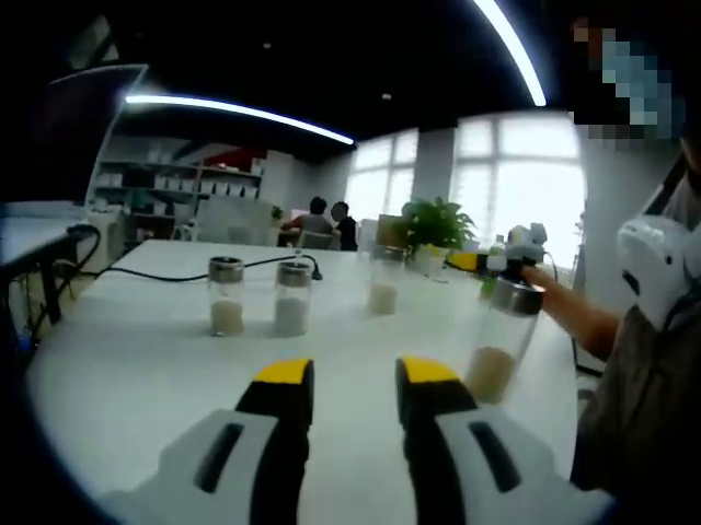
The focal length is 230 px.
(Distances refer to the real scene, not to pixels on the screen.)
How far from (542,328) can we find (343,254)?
101.7 centimetres

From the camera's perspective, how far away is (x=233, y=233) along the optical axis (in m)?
1.357

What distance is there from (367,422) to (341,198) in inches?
181.69

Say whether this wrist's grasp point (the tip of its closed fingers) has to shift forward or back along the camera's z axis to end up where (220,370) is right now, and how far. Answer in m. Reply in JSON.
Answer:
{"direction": "forward", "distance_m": 0.053}

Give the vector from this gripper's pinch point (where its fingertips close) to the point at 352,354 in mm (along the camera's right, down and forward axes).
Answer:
(0, 66, 140)

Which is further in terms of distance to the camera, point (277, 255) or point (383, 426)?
point (277, 255)

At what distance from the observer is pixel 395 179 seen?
347.5 cm

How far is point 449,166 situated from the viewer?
2.676 metres

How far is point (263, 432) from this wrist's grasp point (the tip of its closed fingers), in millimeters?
78

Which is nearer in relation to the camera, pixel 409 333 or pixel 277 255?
pixel 409 333

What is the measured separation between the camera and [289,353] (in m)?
0.240

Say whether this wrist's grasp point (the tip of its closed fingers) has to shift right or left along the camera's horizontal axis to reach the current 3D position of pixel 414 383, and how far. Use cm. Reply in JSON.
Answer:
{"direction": "right", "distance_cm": 2.6}

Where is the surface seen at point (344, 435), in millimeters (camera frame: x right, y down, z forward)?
(-8, 133, 136)

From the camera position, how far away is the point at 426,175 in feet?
9.732

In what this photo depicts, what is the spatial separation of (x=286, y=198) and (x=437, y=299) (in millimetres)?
5056

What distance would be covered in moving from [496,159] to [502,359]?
9.348 feet

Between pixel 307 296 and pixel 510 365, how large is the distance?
0.822ft

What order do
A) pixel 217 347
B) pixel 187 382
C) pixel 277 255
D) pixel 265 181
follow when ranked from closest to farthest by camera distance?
pixel 187 382
pixel 217 347
pixel 277 255
pixel 265 181

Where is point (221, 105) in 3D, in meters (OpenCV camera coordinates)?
(-2.032, -2.369, 2.475)

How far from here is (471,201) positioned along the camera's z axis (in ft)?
8.101

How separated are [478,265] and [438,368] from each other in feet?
0.953

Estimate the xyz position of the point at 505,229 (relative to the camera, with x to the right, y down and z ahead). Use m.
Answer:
(1.674, -0.343, 2.131)

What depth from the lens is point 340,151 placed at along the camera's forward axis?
4696 mm

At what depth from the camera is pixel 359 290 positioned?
1.877 feet

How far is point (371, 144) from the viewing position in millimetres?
3948

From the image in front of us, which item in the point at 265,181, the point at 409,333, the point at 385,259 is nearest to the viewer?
the point at 409,333

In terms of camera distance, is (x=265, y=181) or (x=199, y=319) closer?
(x=199, y=319)
